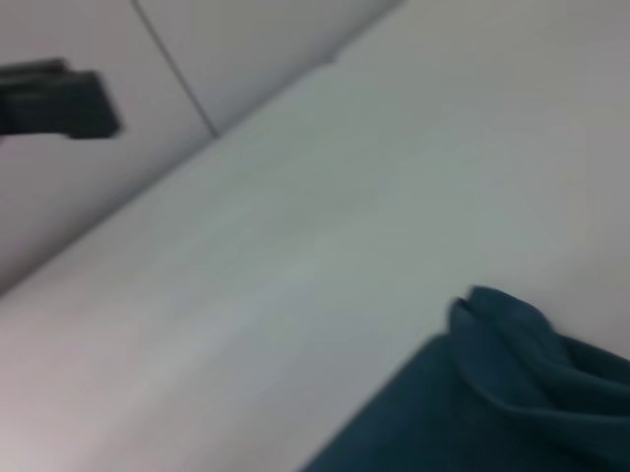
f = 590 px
In three-dimensional space, how far apart are the shirt @ (x=512, y=394) and the spot at (x=418, y=305)? No need to be exact.

3 inches

Determine whether the shirt @ (x=512, y=394) is positioned at a distance of less than 6 inches from the camera.

no

What distance is the spot at (x=418, y=305) from the camera at? No need to be exact.

14 inches

Note to self: check how much farther the spot at (x=58, y=264) is from the camera than the spot at (x=86, y=313). No need to be exact.

4 inches

What's the depth of the spot at (x=45, y=362) in this frame? No need to be exact.

19 inches

Give the depth of the spot at (x=589, y=177) relative to the camera. No need to be exact.

15 inches

